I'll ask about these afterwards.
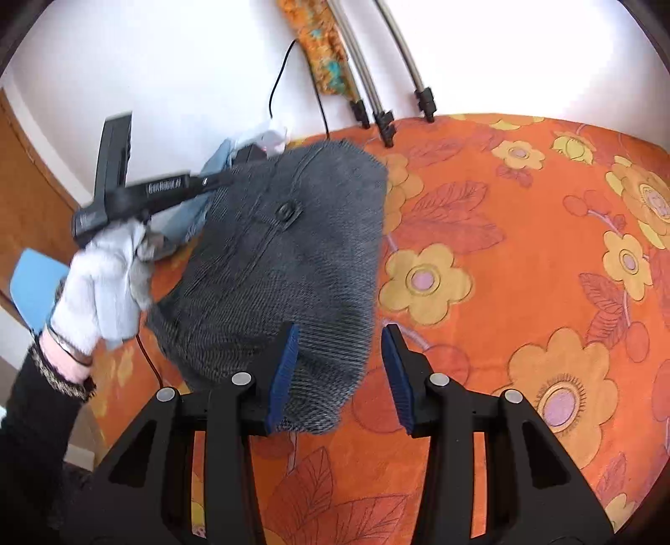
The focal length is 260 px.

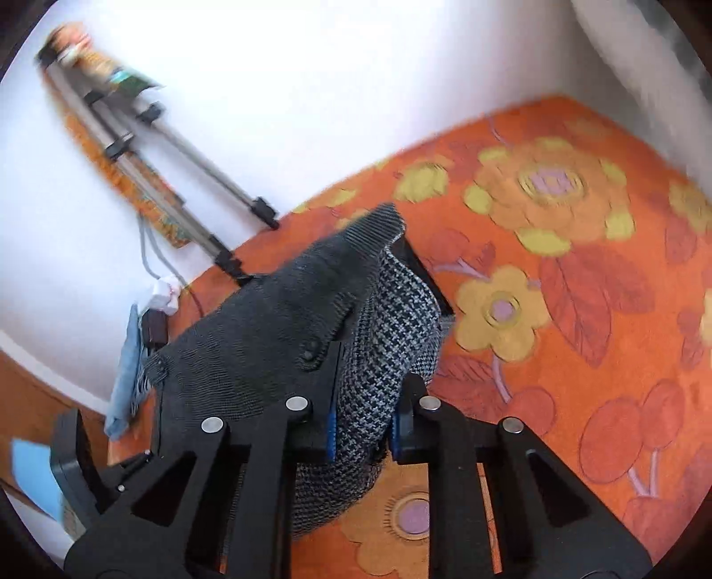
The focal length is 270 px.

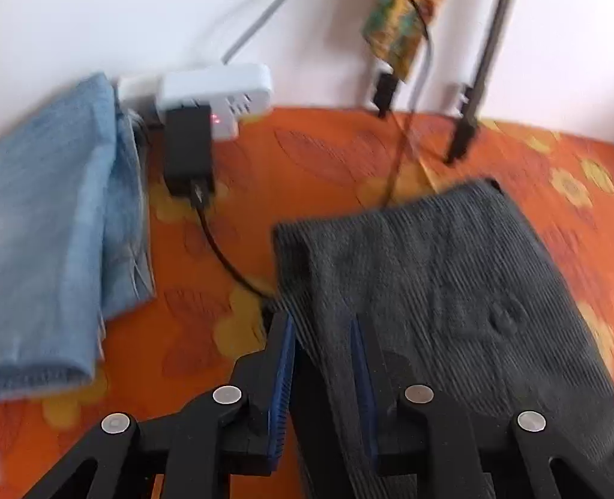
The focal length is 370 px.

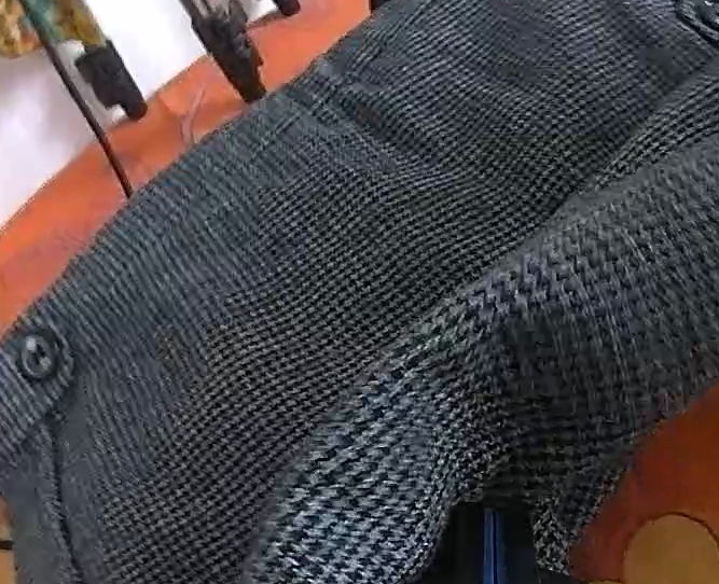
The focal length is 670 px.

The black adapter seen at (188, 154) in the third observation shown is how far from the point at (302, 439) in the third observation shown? 20.1 centimeters
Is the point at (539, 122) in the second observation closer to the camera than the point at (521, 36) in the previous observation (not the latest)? Yes
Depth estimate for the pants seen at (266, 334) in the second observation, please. 19.2 centimeters
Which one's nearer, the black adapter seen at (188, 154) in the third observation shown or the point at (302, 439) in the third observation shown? The point at (302, 439) in the third observation shown
